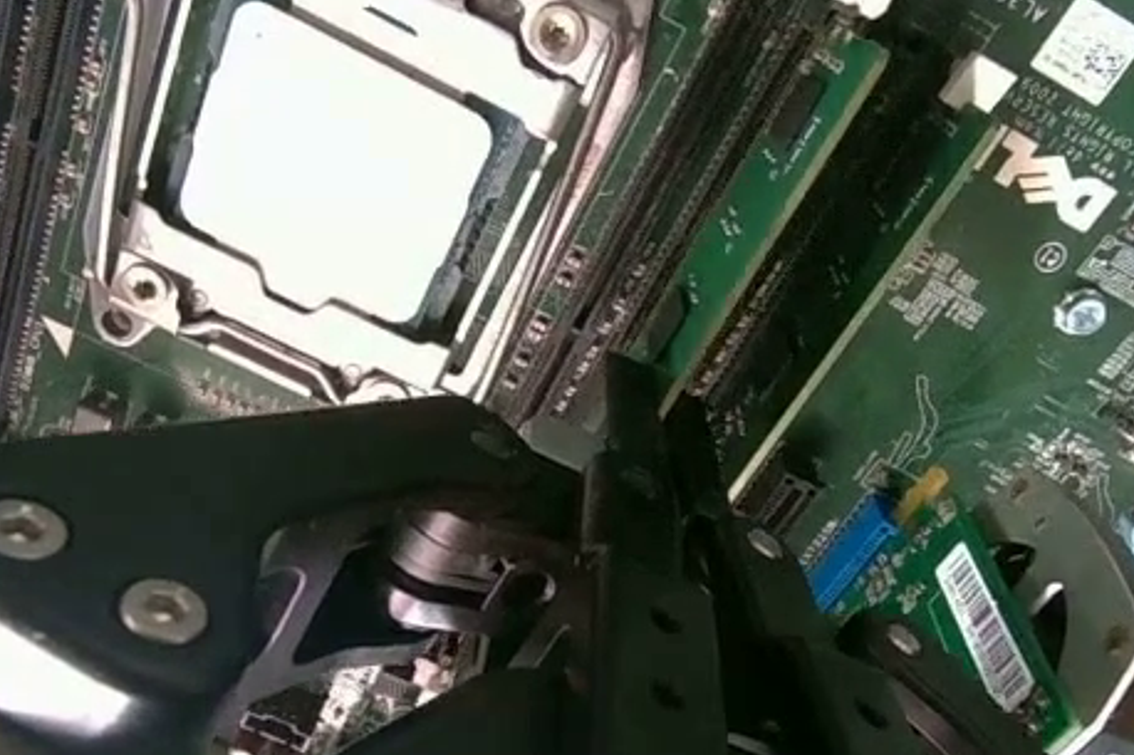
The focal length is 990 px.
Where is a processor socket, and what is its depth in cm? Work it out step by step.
Location: (377, 110)
Edge pixels: (116, 99), (591, 186)
Span in the image = √((591 - 116)² + (186 - 99)²) = 483 px
True span ≈ 7.7 cm
Distance from the camera = focal length × true span / span in the image = 990 × 7.7 / 483 = 15.8 cm
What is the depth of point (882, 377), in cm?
17.4
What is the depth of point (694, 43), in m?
0.15
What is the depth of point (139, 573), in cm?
7.6
